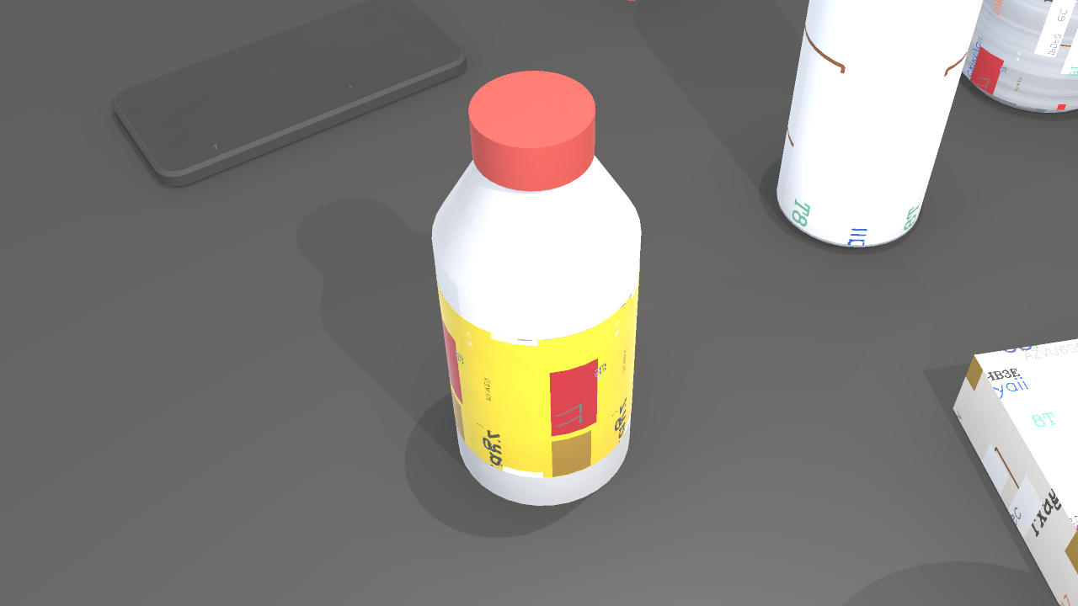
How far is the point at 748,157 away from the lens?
449 millimetres

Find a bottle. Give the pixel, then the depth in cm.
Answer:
(538, 295), 27.3 cm

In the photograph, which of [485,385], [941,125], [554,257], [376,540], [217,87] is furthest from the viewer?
[217,87]

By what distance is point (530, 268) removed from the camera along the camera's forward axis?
0.890ft

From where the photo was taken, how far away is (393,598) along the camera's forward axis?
1.047 feet

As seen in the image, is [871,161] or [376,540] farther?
[871,161]

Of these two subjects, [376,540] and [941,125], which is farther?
[941,125]

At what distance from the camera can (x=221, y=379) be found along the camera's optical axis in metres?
0.377

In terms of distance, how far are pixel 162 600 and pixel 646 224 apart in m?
0.214

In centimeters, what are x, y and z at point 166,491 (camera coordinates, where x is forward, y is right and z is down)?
(34.6, -11.5, 5.9)

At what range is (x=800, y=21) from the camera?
20.26 inches

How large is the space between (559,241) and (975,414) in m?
0.157

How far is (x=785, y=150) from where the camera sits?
1.341 ft

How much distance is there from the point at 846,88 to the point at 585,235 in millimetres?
136

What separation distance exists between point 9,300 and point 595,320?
0.238 meters

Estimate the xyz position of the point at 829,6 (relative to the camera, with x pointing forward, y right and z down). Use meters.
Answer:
(0.351, 0.091, -0.093)

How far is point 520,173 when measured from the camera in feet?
0.853

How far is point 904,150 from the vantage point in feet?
1.229
